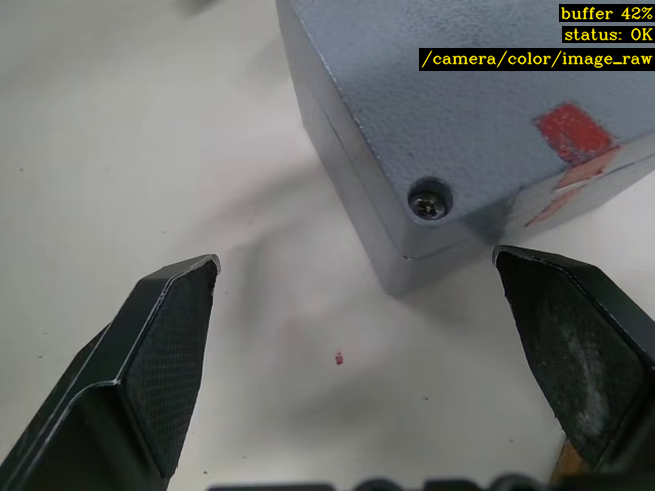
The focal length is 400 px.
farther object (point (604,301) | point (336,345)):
Point (336,345).
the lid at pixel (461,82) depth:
7.9 cm.
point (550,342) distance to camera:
7.9 cm.
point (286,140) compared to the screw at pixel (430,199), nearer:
The screw at pixel (430,199).
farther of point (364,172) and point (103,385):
Point (364,172).
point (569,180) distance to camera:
8.1 cm.
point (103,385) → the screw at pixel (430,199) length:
5.9 cm.
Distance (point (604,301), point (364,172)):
5.0 cm.
